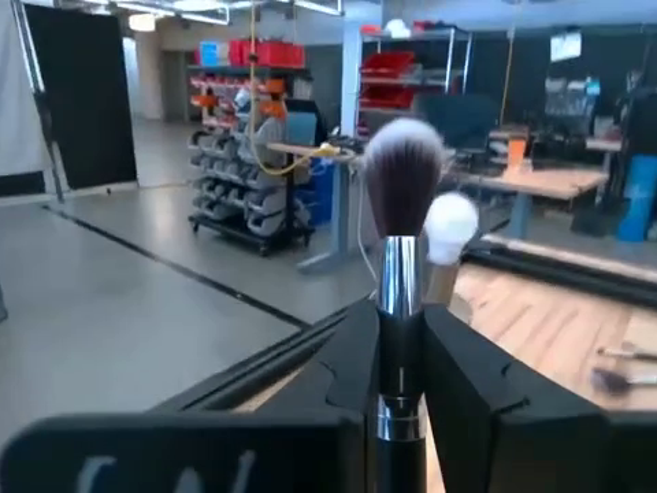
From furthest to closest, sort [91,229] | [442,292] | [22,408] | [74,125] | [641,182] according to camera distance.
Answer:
[74,125] → [91,229] → [641,182] → [22,408] → [442,292]

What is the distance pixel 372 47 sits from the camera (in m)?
4.45

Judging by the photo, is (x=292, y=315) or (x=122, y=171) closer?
(x=292, y=315)

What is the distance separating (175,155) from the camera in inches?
197.32

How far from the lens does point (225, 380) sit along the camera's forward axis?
396mm

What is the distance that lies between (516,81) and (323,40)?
193.7 cm

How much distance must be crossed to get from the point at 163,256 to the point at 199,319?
97.8cm

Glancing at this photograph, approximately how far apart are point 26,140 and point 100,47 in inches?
41.54

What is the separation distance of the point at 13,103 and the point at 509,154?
3.90 metres

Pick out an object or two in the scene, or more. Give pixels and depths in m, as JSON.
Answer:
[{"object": "brush", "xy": [398, 296], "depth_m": 0.101}]

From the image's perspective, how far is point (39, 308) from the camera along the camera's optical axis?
2363mm

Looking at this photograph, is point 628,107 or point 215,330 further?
point 628,107

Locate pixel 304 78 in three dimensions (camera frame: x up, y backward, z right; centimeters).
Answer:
(105.7, -282.3, -14.7)

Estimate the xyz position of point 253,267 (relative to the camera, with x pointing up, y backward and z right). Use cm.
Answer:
(-13.9, -293.5, -47.9)

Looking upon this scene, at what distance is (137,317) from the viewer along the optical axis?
230.0 cm

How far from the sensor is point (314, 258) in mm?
3046

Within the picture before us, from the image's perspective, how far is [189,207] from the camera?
4272 mm

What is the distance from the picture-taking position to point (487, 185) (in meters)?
1.83
